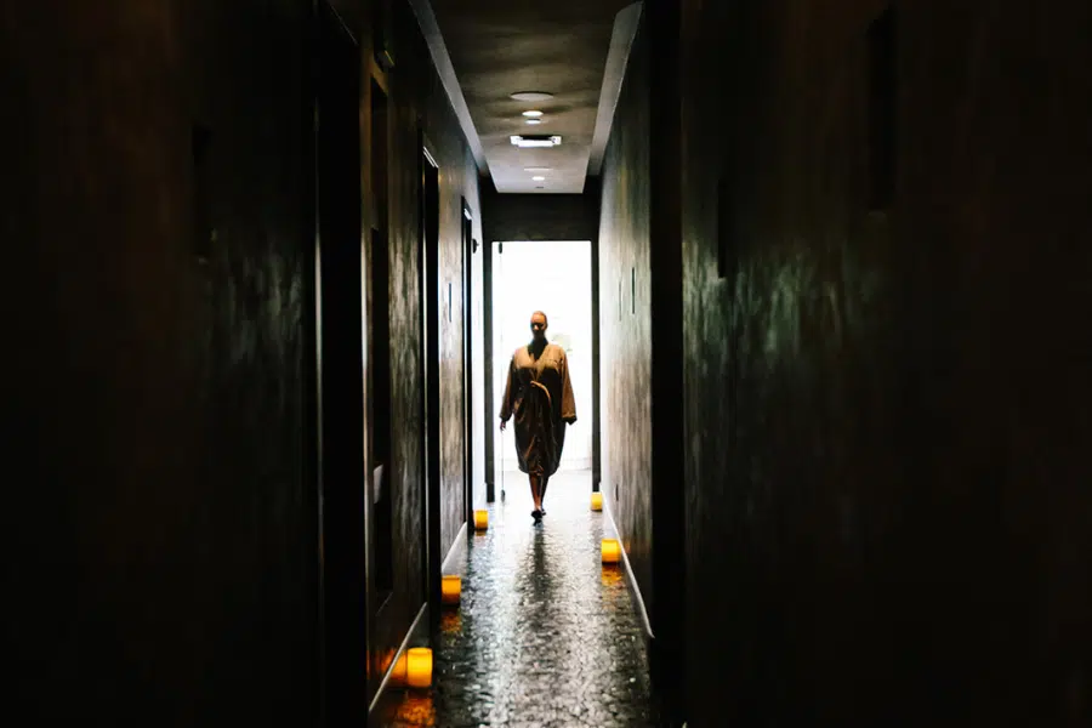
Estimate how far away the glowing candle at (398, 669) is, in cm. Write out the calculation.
Edge pixels: (403, 651), (400, 687)
True size ≈ 13.9 cm
Apparent size = √((403 − 400)² + (687 − 651)²) = 36 px
Focal length ≈ 1080 px
Depth = focal length × true size ÷ apparent size = 1080 × 13.9 ÷ 36 = 417.0 cm
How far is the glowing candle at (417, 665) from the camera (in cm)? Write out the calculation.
Edge pixels: (419, 647), (419, 688)
True size ≈ 16.6 cm
Apparent size = 688 − 647 = 41 px
Depth = focal length × true size ÷ apparent size = 1080 × 16.6 ÷ 41 = 437.3 cm
